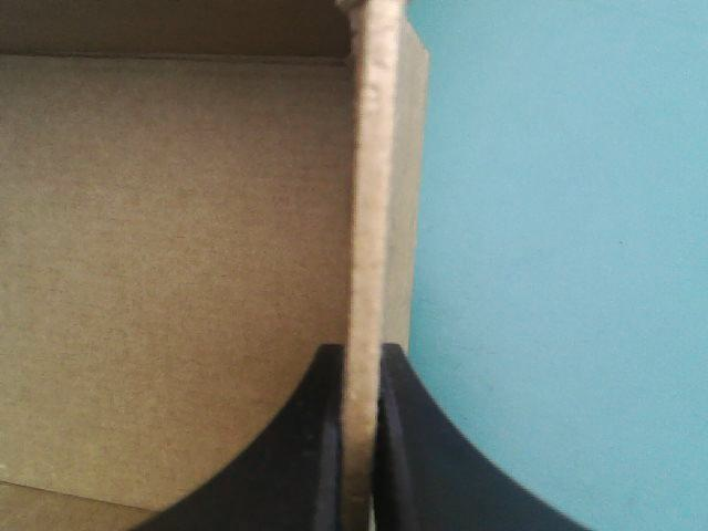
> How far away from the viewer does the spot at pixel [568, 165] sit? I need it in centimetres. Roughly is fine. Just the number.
36
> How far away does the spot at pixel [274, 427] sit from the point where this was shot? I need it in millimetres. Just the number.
84
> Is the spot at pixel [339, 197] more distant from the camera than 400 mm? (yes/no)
no
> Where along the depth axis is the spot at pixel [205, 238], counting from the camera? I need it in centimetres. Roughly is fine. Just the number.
17
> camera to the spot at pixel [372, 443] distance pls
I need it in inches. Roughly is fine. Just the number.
4
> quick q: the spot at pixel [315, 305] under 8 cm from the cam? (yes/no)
no
